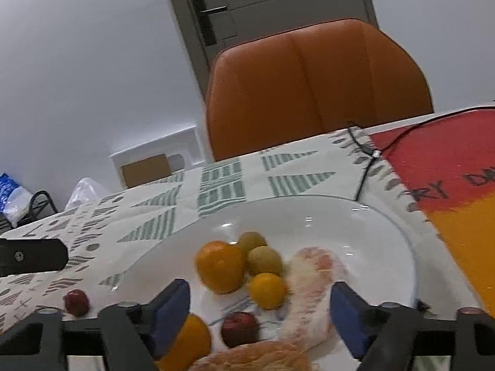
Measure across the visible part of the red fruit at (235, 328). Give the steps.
Actual size ~ 2.5 cm
Edges: (219, 333), (259, 323)
Size in pixels = sqrt((259 - 219)**2 + (333 - 323)**2) = 41 px
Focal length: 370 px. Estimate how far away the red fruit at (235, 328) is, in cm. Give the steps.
Distance from the camera = focal length * actual size / size in pixels = 370 * 2.5 / 41 = 22.6 cm
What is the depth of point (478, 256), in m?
0.24
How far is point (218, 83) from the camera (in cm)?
73.3
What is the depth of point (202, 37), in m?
1.58
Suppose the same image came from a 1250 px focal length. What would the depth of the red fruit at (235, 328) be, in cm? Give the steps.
Distance from the camera = focal length * actual size / size in pixels = 1250 * 2.5 / 41 = 76.2 cm
